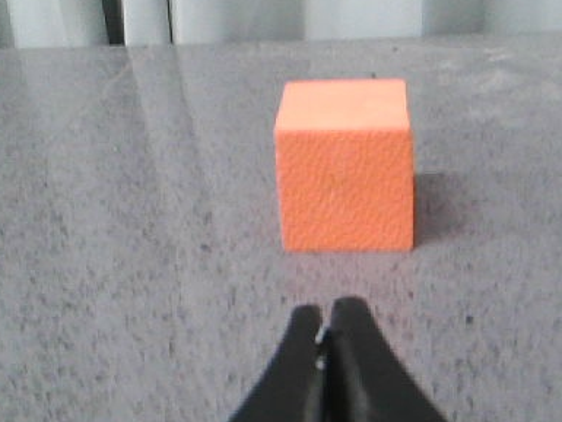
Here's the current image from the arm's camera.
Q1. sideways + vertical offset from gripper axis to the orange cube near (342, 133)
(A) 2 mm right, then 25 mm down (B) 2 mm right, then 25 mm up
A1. (A) 2 mm right, then 25 mm down

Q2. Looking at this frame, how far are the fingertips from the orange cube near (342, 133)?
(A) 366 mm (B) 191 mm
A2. (B) 191 mm

